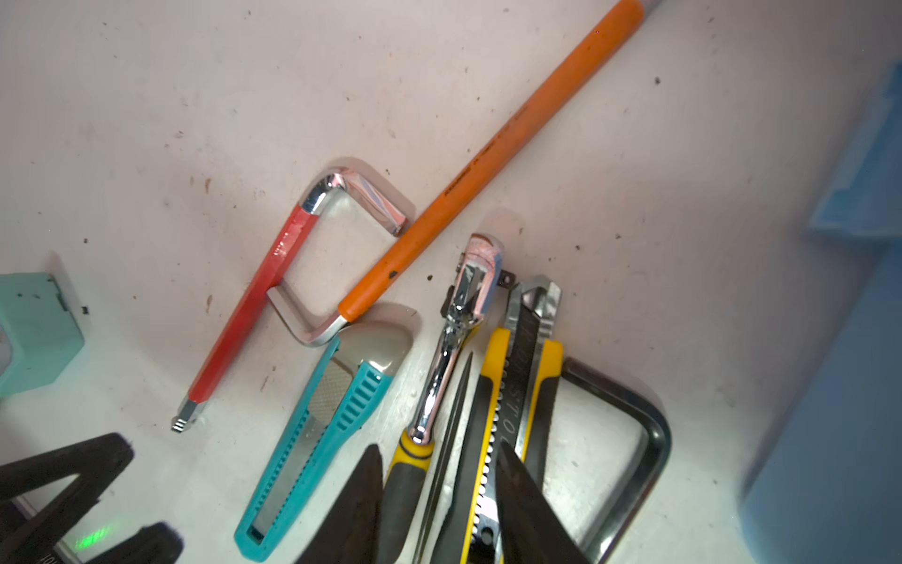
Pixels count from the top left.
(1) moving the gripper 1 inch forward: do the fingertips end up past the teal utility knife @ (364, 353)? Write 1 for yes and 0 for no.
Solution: 0
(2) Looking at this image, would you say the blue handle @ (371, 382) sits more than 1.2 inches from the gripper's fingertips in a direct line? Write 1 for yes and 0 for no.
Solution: 1
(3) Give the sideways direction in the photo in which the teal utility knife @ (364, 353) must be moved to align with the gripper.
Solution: right
